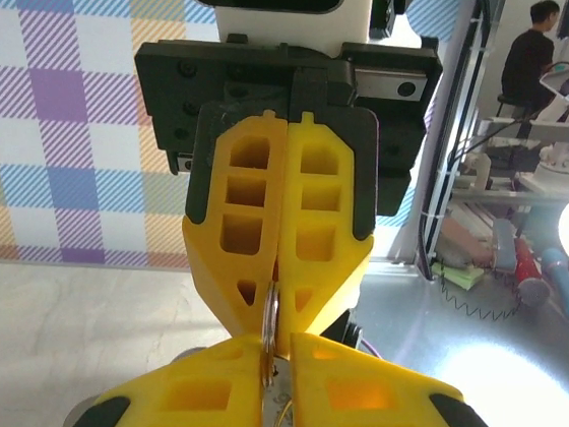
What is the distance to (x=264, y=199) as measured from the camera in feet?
0.361

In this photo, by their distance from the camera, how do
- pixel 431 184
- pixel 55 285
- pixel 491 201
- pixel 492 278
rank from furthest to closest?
pixel 491 201 > pixel 492 278 > pixel 431 184 > pixel 55 285

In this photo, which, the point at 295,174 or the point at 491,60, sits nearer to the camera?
the point at 295,174

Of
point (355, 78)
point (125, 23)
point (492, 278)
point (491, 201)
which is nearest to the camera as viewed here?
point (355, 78)

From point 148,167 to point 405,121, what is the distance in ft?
2.180

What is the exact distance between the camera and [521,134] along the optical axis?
71.1 centimetres

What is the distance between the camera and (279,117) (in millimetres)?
119

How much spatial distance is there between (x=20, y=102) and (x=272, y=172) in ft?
2.456

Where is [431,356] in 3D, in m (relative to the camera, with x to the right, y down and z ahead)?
(0.222, 0.216, 0.613)

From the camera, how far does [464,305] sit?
72.9 cm

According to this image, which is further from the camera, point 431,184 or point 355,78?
point 431,184

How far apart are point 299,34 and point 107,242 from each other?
2.536 ft

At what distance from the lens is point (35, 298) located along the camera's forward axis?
64.2 centimetres

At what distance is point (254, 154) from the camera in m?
0.115

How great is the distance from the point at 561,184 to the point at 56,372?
1325 millimetres

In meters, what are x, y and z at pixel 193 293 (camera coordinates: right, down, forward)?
(-0.158, 0.138, 0.693)

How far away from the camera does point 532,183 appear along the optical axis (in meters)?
1.220

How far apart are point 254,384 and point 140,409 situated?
19 mm

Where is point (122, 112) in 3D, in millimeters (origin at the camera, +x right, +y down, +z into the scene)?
(-286, -179, 690)

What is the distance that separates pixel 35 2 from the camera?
0.603 m

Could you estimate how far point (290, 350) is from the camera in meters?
0.094

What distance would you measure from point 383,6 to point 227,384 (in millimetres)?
220

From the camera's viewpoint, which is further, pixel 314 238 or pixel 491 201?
pixel 491 201
